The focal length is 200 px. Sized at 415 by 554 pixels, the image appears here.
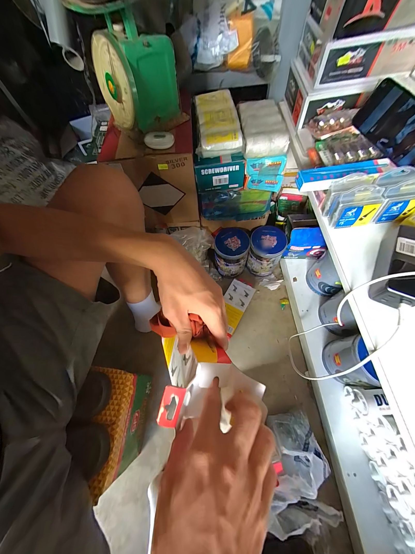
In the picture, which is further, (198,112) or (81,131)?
(81,131)

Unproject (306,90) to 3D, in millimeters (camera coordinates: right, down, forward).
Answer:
(226, -426, 457)

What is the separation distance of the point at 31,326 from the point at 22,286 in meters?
0.07

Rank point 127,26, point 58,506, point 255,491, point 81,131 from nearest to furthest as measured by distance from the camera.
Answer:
point 255,491 < point 58,506 < point 127,26 < point 81,131

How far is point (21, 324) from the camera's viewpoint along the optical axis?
1.024ft

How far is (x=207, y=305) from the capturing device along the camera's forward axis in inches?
9.54

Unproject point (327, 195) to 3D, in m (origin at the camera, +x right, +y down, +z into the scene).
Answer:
(0.238, -0.161, 0.395)

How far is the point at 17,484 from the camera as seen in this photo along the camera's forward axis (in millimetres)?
271

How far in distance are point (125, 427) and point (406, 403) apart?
58.4cm

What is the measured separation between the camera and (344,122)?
0.43 m

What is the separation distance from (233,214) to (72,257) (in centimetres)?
45.8

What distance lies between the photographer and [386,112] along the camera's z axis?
0.37m

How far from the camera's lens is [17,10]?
940mm

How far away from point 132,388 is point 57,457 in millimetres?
153

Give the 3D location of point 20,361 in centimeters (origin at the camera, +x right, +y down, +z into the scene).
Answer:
(-29.5, 13.3, 31.5)

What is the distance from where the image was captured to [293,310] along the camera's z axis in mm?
660

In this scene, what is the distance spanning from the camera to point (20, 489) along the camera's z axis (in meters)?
0.27

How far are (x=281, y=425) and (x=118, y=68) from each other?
0.84m

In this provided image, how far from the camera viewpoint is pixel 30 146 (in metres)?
1.02

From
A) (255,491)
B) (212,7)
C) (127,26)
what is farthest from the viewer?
(212,7)

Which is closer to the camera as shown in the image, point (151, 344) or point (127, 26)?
point (127, 26)

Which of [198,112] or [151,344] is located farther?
[151,344]

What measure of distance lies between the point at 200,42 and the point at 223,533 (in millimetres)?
856
